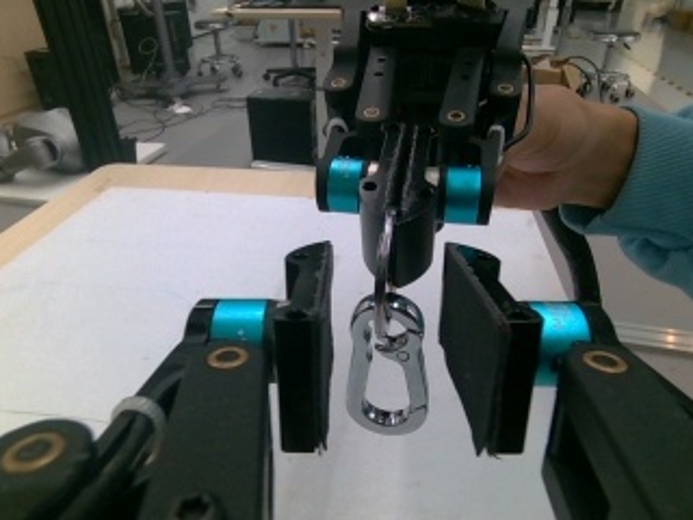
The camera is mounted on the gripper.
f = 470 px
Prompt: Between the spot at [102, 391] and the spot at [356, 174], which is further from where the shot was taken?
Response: spot at [102, 391]

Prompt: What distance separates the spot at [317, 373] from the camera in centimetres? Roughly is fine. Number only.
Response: 8

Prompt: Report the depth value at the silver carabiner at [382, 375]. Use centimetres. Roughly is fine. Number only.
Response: 32

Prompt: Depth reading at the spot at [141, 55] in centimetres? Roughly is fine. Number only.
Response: 333

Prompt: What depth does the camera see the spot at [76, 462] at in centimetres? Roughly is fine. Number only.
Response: 5

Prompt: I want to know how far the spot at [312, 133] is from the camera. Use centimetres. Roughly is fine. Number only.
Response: 209

